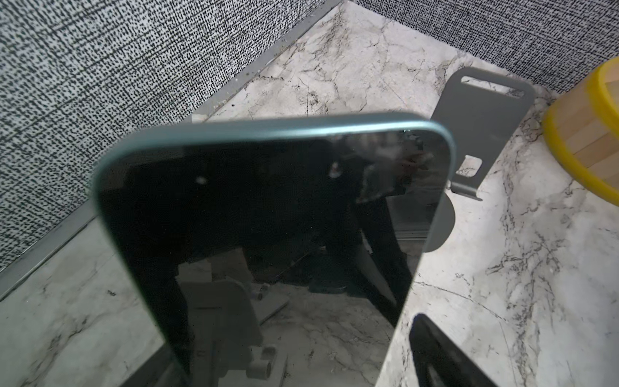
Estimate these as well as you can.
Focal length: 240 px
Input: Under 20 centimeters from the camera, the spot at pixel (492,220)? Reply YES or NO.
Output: NO
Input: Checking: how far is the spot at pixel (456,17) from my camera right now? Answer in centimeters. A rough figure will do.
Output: 41 centimeters
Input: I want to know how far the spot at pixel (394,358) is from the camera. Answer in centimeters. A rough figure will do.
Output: 20 centimeters
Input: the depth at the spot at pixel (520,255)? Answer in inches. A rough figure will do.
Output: 9 inches
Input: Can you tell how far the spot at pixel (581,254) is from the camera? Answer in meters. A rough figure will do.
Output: 0.24 meters
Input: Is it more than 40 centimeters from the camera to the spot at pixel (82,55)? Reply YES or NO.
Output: NO
